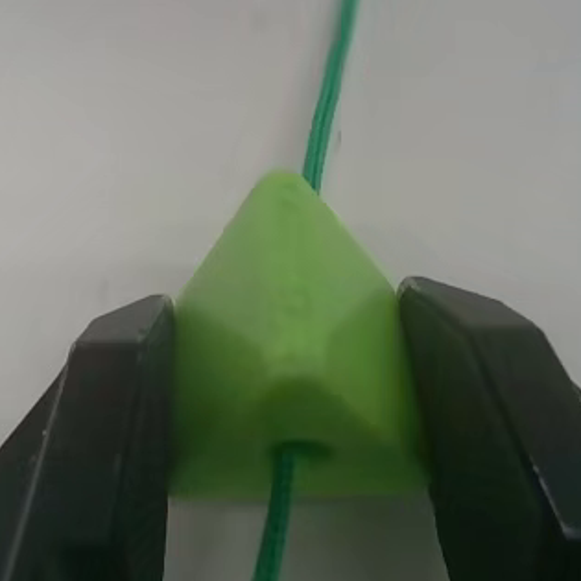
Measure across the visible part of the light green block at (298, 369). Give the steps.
Real span: about 4.1 cm
Edge pixels: (298, 176), (298, 491)
Span in pixels = 491 - 176 = 315 px
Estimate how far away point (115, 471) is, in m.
0.063
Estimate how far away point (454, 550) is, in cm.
7.5
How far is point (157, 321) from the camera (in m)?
0.081
